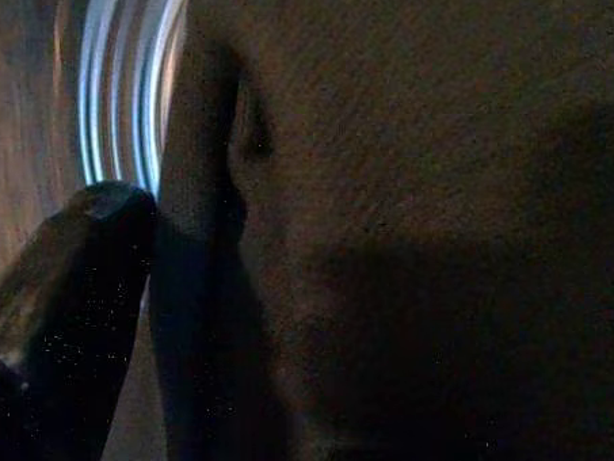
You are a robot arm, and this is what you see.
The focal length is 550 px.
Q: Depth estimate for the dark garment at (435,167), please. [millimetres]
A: 58 mm
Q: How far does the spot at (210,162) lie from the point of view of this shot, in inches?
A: 3.2 in
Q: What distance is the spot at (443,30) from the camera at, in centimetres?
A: 5.9 cm
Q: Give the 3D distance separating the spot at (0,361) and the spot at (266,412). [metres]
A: 0.041 m
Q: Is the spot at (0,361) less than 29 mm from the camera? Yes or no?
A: no
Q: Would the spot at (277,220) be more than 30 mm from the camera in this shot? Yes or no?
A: yes
